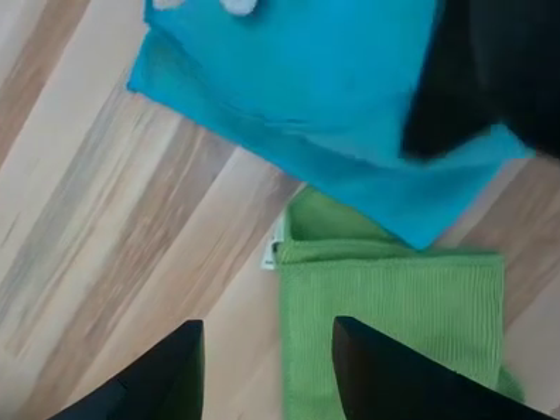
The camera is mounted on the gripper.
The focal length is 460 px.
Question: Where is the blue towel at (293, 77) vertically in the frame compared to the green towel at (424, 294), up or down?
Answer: up

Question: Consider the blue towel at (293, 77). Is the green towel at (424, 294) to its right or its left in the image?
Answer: right

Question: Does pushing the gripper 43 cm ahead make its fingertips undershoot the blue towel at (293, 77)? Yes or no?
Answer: No

